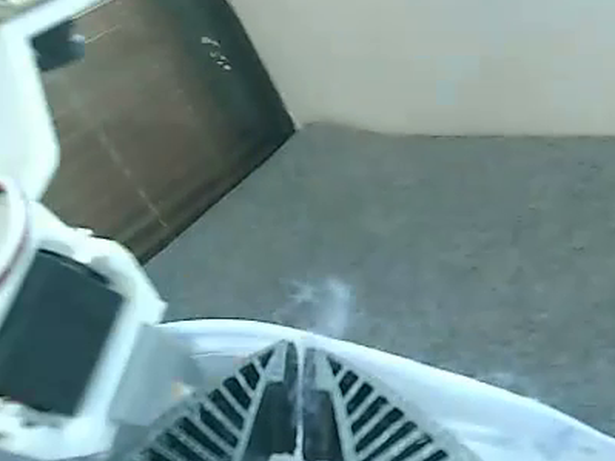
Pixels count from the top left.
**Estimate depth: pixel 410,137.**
64.1 centimeters

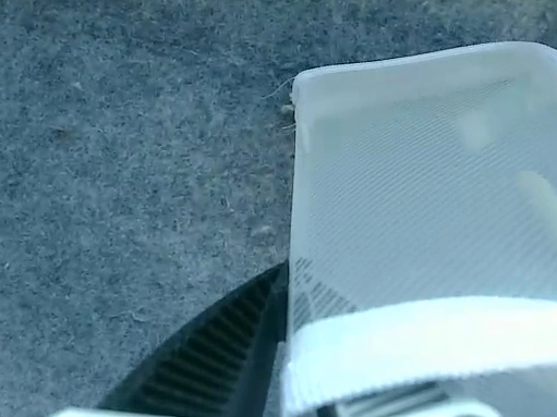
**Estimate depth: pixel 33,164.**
28.5 centimeters

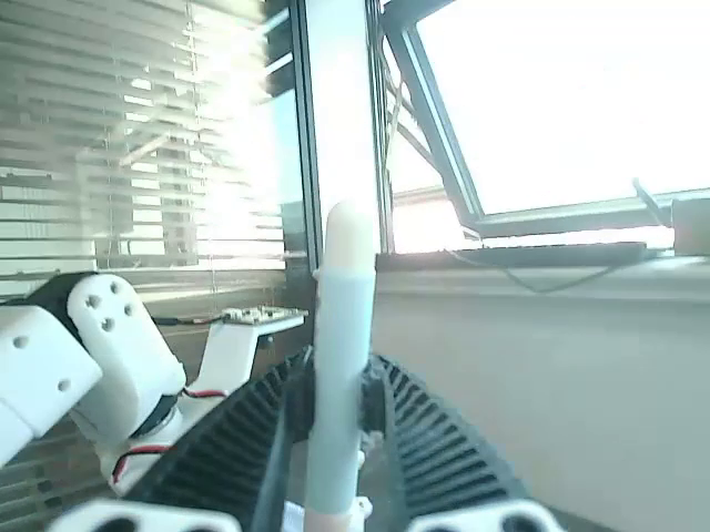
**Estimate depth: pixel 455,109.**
86.8 centimeters

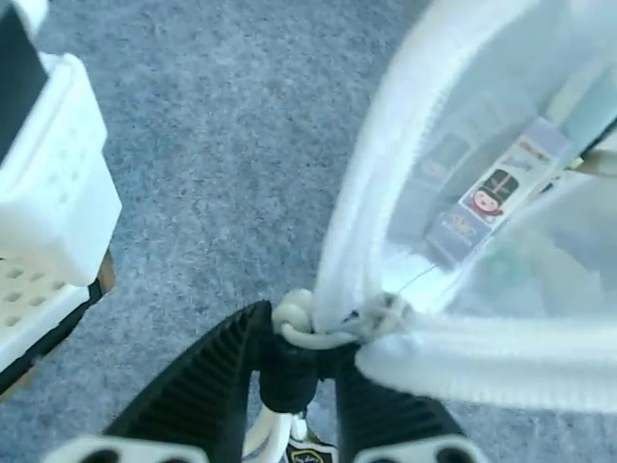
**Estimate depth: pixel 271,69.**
28.6 centimeters

